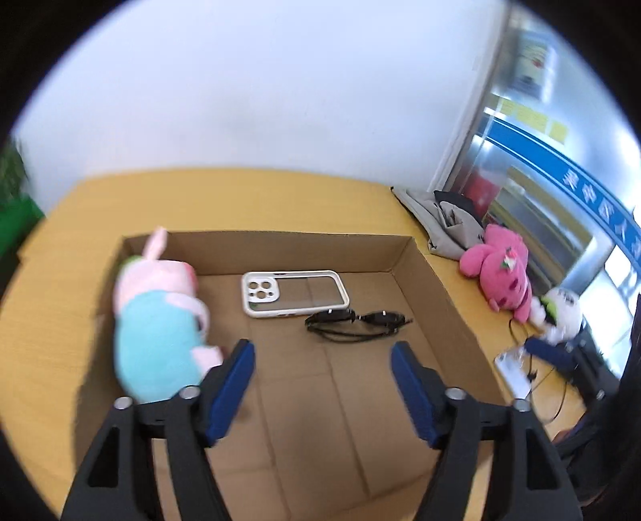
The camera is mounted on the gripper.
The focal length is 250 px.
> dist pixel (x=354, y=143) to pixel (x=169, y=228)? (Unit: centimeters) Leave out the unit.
59.0
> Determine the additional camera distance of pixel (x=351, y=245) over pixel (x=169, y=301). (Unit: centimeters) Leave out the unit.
18.3
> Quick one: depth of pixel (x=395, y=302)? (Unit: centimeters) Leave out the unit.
38.9
